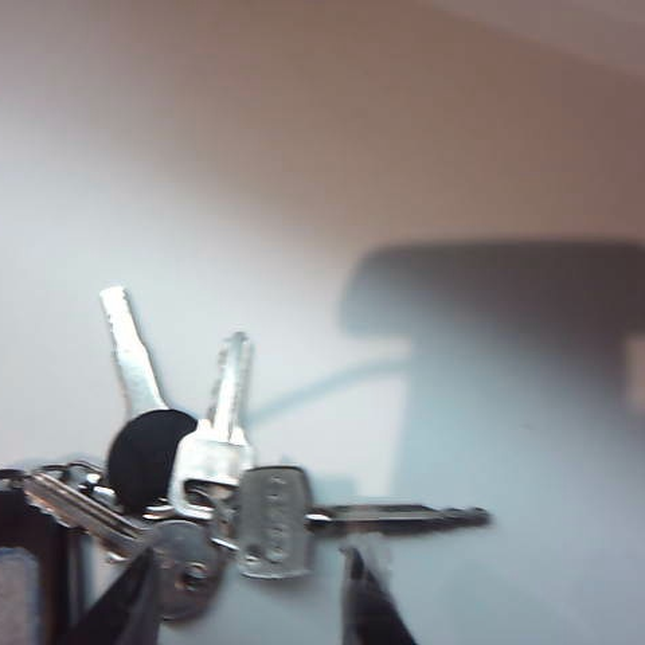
What is the distance that the fingertips are from the black oval fob @ 140,457, in cm? Round it. 8
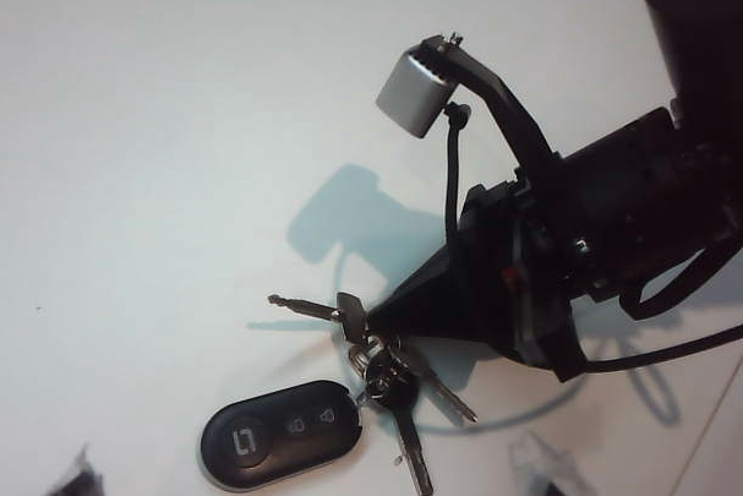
What is the distance that the fingertips are from the fob, in cm? Round it. 14
